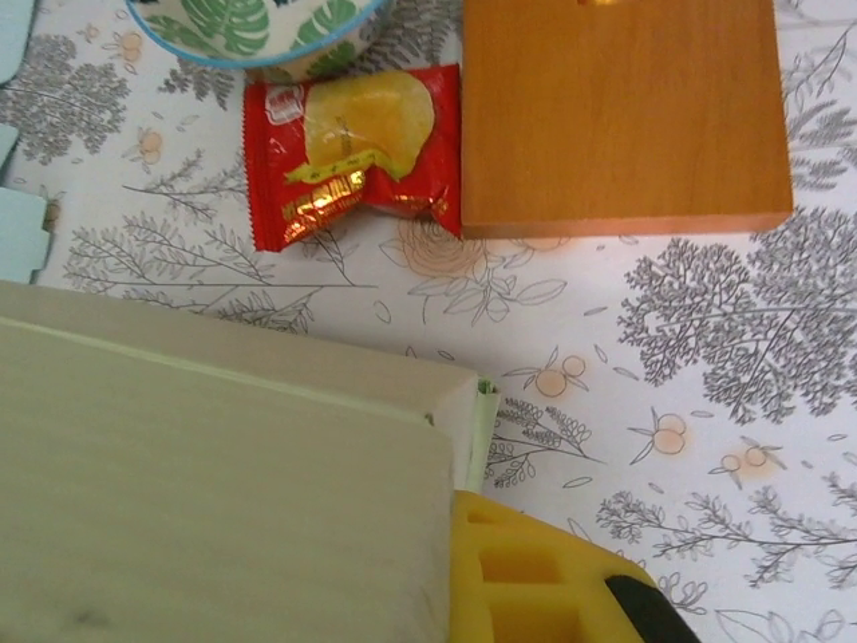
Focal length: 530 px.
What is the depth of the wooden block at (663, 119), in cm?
19.6
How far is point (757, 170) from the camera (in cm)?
18.9
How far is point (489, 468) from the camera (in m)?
0.204
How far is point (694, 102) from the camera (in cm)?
19.7
